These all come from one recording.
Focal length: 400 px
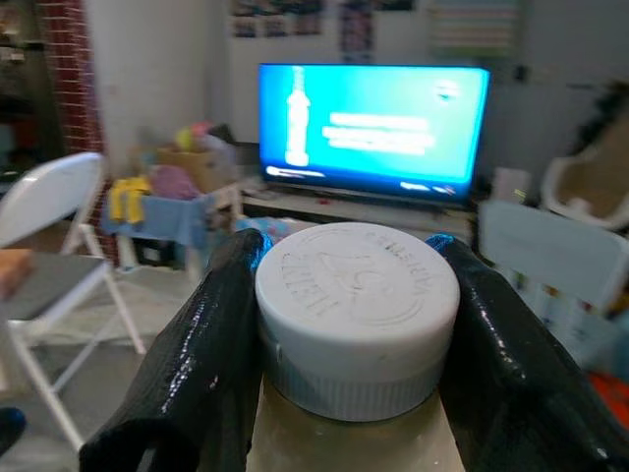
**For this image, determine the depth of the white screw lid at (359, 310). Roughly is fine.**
Somewhere near 7 cm.

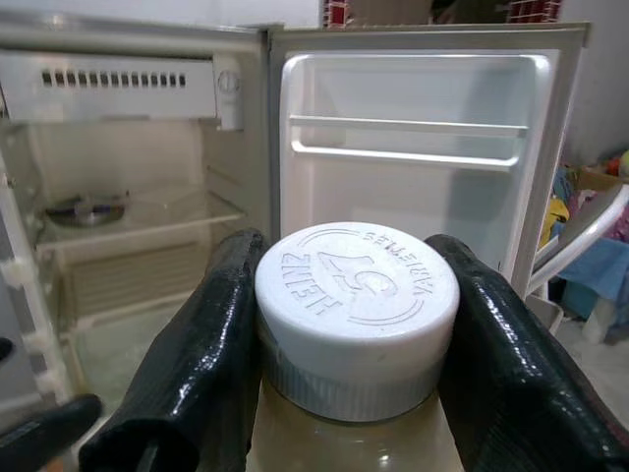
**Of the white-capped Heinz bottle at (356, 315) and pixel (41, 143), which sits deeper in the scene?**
That's pixel (41, 143).

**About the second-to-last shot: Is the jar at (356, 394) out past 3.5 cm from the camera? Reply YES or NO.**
YES

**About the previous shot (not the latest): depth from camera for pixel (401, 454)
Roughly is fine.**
Its depth is about 7 cm.

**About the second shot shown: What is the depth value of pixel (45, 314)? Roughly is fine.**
63 cm or so.

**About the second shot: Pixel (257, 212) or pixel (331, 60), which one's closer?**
Pixel (331, 60) is closer to the camera.

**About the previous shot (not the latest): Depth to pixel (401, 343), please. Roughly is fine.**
Its depth is about 6 cm.

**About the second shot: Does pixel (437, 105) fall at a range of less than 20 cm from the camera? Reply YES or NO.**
NO

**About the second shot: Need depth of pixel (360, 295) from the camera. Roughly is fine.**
I'd estimate 7 cm.

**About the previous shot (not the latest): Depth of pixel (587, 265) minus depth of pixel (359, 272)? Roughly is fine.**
Pixel (587, 265) sits 81 cm further back.

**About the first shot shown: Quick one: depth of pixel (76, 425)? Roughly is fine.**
Roughly 112 cm.

